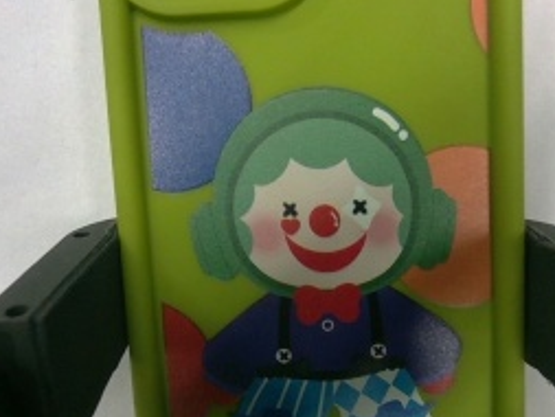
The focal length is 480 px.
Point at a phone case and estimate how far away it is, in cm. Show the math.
Location: (312, 64)
Endpoints: (119, 210), (520, 210)
Size in pixels = 520 - 119 = 401 px
Physical size: about 6.8 cm
Distance = focal length * physical size / size in pixels = 480 * 6.8 / 401 = 8.1 cm
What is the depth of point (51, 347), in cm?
6.1
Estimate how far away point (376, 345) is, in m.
0.08
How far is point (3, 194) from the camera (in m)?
0.10
